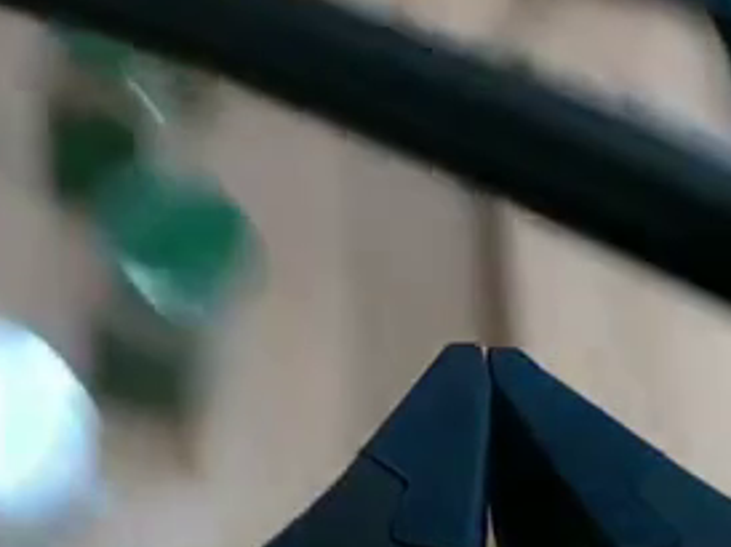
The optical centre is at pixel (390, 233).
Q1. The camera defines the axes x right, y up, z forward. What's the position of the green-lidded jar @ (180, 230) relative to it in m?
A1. [-0.066, 0.001, 0.257]

